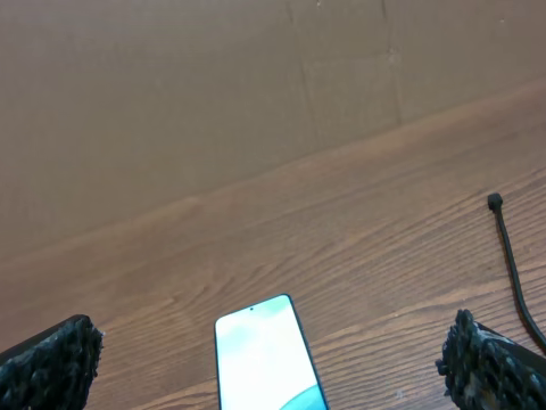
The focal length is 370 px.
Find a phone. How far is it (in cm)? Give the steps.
Position in the image: (267, 371)
Endpoints: (219, 381), (308, 350)
Apparent size = sqrt((308 - 219)^2 + (381 - 350)^2) = 94 px
True size: about 7.4 cm
Depth = focal length * true size / apparent size = 370 * 7.4 / 94 = 29.1 cm
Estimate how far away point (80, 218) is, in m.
0.615
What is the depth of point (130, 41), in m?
0.520
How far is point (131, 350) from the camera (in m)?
0.353
